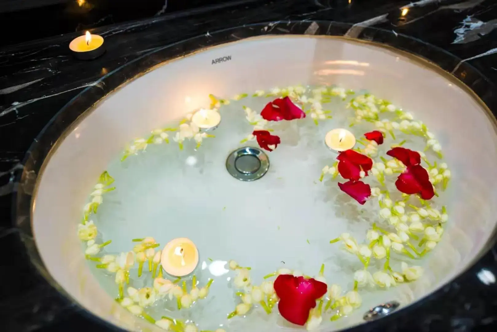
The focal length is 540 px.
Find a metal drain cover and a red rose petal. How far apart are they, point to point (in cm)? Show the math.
Metal drain cover: pixel (247, 164), depth: about 65.8 cm
Red rose petal: pixel (297, 296), depth: about 50.4 cm
Difference in the image plane: about 13.4 cm
Depth difference = 65.8 - 50.4 = 15.4 cm
Straight-line distance = sqrt(difference in the image plane^2 + depth difference^2) = sqrt(13.4^2 + 15.4^2) = 20.4 cm
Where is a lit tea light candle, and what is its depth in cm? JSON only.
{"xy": [179, 257], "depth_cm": 55.4}
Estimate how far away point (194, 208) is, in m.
0.609
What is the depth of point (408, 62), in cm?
66.8
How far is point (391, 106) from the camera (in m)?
0.697
